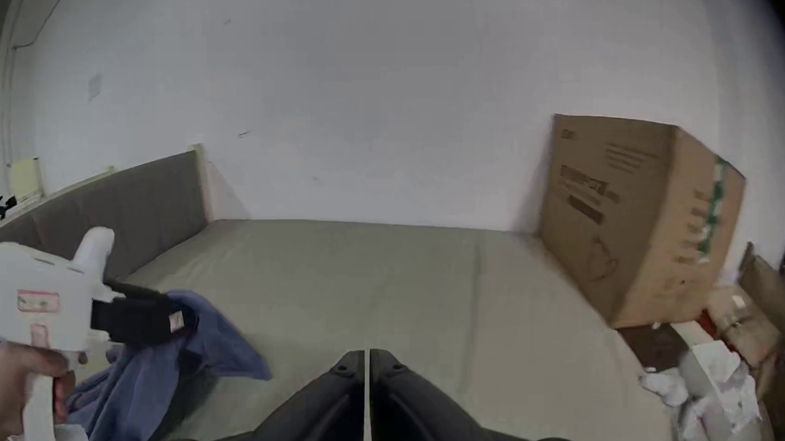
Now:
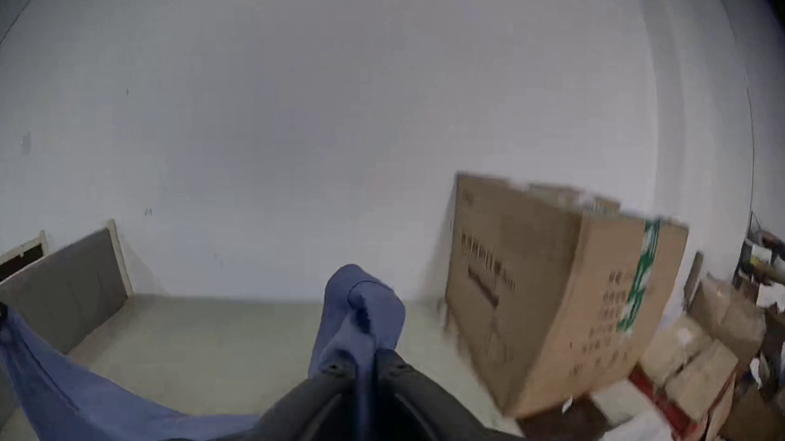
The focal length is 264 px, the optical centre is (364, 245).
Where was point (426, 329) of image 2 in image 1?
[526, 257]
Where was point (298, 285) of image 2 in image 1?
[397, 208]
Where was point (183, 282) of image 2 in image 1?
[274, 204]
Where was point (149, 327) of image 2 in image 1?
[238, 244]
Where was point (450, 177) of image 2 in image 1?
[547, 118]
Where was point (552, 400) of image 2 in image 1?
[644, 319]
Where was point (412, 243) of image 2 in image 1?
[512, 175]
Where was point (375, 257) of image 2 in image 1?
[478, 185]
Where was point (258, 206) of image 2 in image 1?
[368, 126]
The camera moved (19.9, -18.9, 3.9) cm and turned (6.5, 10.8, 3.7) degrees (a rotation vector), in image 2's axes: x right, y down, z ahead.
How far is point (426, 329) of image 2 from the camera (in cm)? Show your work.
In image 1: (526, 257)
Lens distortion: too large to triangulate
Depth by eye ≈ 86.4 cm
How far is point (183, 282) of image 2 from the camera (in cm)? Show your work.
In image 1: (274, 204)
Lens distortion: too large to triangulate
Depth by eye ≈ 99.8 cm
